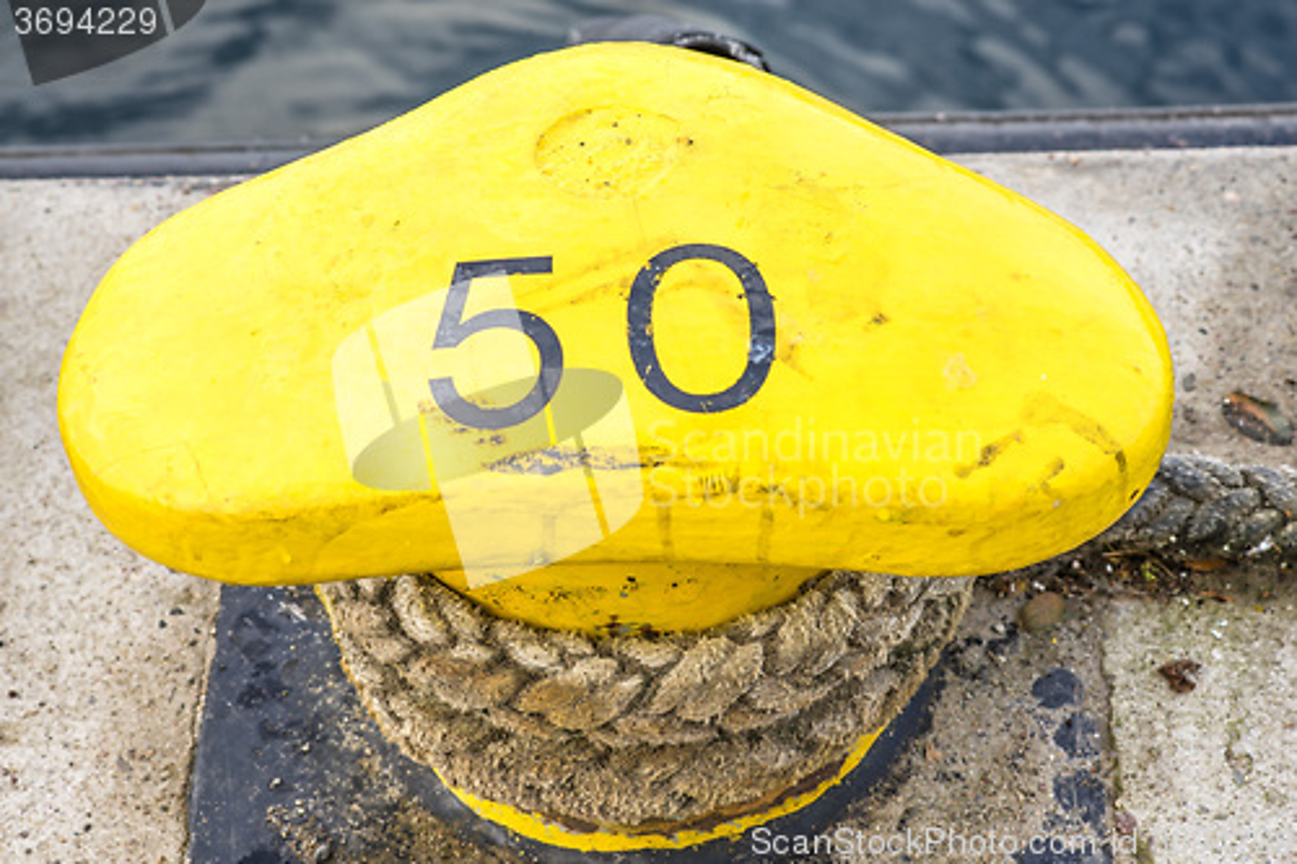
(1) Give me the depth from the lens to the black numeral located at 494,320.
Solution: 104.3 centimetres
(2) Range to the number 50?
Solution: 104.3 centimetres
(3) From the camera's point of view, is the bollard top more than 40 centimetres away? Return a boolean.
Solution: true
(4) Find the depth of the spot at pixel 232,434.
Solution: 102.4 centimetres
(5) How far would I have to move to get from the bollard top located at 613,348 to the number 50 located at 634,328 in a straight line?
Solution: 1.6 centimetres
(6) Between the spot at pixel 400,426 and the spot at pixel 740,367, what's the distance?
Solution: 18.3 centimetres
